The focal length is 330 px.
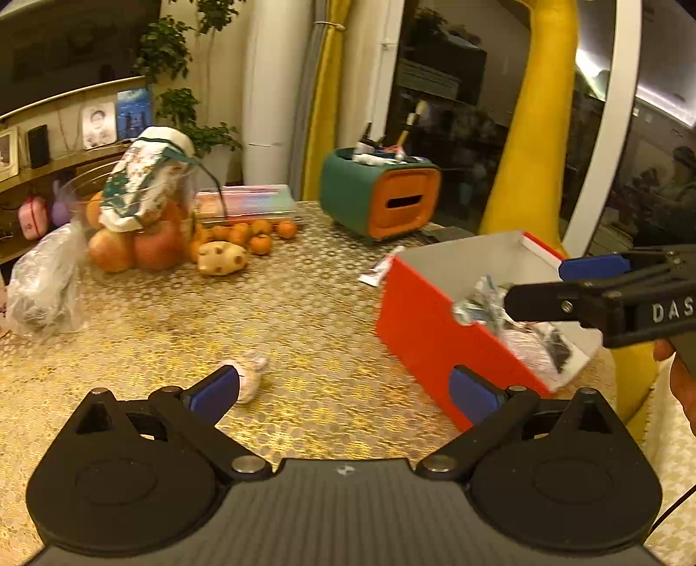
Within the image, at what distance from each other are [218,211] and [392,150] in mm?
359

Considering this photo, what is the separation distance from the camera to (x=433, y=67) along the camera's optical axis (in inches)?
64.90

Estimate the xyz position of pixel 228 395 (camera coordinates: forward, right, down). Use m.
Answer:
(0.119, -0.046, 0.042)

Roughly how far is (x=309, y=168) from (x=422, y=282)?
145.1 cm

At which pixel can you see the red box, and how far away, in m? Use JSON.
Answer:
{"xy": [429, 322], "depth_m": 0.309}

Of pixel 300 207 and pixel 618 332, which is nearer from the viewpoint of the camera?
pixel 618 332

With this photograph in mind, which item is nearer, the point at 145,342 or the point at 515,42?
the point at 145,342

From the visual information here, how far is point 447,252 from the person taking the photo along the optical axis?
0.388 meters

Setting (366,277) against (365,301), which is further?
(366,277)

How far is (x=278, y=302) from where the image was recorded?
1.398 ft

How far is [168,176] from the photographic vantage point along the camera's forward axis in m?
0.412

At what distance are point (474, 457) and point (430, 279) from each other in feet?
1.151

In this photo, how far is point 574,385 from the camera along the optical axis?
1.144ft

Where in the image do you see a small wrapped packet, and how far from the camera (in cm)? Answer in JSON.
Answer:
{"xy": [251, 375], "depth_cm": 29.0}

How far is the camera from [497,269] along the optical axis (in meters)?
0.484

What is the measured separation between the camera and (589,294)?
0.395 ft

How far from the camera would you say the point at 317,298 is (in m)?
0.443

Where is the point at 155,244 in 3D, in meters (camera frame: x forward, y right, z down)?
(0.416, -0.275, -0.067)

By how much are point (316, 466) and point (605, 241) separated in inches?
91.71
